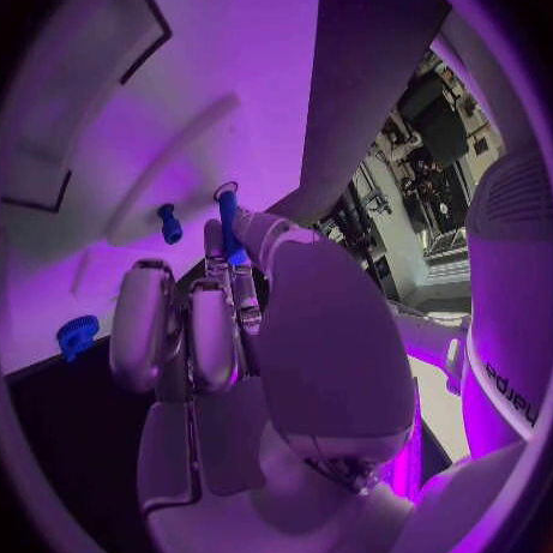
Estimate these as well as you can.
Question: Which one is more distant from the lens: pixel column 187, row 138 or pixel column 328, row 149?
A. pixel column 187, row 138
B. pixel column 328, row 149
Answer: B

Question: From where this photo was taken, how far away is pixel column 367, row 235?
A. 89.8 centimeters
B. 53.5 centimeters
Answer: B

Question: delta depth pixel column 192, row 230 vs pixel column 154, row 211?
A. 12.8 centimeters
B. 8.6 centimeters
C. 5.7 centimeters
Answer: C

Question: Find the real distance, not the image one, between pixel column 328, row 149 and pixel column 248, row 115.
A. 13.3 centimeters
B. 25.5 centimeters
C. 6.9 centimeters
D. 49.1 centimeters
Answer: A

